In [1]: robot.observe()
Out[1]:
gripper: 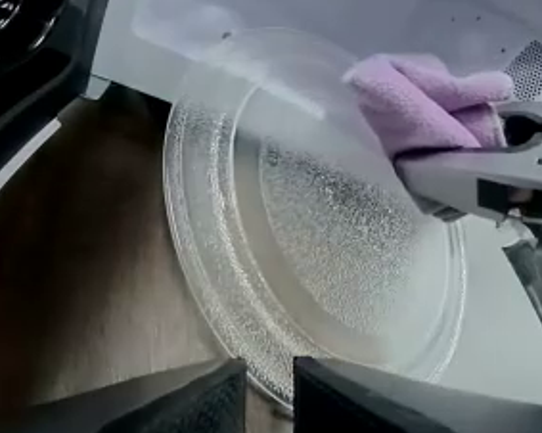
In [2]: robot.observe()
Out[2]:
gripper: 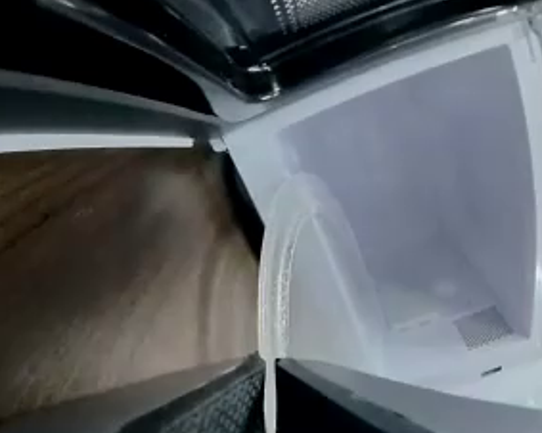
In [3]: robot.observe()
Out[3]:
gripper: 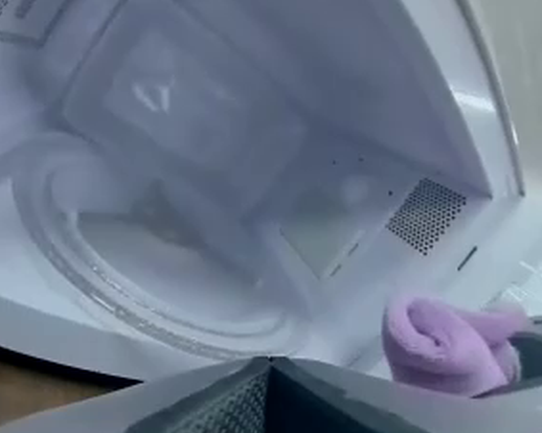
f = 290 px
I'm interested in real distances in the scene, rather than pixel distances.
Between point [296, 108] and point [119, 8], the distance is 233 mm.
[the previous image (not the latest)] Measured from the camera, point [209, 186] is 191 mm away.
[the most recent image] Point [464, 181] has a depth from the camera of 200 mm.
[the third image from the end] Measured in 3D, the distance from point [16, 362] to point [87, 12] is 127 mm.
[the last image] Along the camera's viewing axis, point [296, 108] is 356 mm out.
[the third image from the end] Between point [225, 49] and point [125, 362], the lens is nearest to point [125, 362].
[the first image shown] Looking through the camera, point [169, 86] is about 149 mm away.
